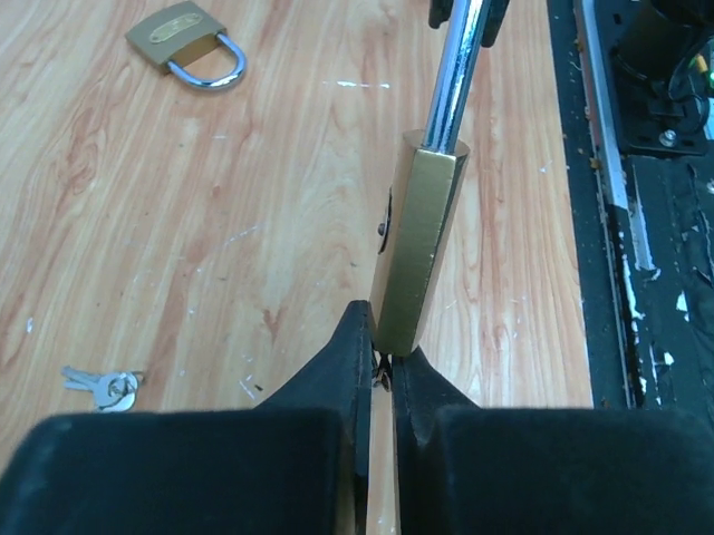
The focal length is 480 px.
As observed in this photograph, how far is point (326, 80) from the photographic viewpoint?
1.331ft

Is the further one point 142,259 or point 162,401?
point 142,259

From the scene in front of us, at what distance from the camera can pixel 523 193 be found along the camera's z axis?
13.89 inches

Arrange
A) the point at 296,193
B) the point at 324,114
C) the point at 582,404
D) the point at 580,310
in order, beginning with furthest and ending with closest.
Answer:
the point at 324,114 > the point at 296,193 > the point at 580,310 > the point at 582,404

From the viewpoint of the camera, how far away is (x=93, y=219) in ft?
1.137

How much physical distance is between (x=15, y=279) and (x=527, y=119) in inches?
15.27

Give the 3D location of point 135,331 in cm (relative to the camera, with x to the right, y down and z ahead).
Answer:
(-13.7, 4.0, 30.8)

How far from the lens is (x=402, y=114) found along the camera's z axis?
389 millimetres

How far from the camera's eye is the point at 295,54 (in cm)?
42.0

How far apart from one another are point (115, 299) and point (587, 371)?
303 mm

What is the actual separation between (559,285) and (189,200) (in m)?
0.266

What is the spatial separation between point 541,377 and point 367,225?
154 mm

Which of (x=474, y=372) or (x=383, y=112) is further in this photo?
(x=383, y=112)

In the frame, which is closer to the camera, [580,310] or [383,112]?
[580,310]

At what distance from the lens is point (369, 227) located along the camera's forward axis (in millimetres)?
342

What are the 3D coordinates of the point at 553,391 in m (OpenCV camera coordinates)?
(0.121, 0.076, 0.287)

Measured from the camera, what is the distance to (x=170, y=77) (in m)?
0.408

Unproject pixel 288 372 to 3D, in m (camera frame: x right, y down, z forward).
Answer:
(-0.041, 0.064, 0.295)

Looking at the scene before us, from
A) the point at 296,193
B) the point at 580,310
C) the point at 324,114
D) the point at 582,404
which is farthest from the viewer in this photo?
the point at 324,114

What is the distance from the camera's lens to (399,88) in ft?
1.319

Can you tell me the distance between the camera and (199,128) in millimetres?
383

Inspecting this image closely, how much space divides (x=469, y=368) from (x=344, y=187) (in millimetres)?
157

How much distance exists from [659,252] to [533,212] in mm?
94
